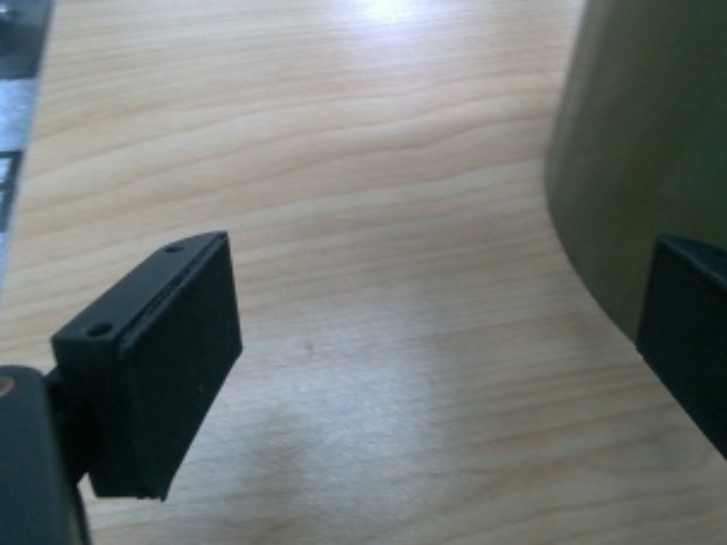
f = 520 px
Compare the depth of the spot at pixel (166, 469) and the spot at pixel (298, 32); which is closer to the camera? spot at pixel (166, 469)
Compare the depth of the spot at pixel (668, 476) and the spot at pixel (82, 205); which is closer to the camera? spot at pixel (668, 476)
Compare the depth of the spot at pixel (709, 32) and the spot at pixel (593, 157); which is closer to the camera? spot at pixel (709, 32)
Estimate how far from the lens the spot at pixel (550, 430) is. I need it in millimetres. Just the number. 123
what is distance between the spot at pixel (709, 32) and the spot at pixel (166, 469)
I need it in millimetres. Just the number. 116
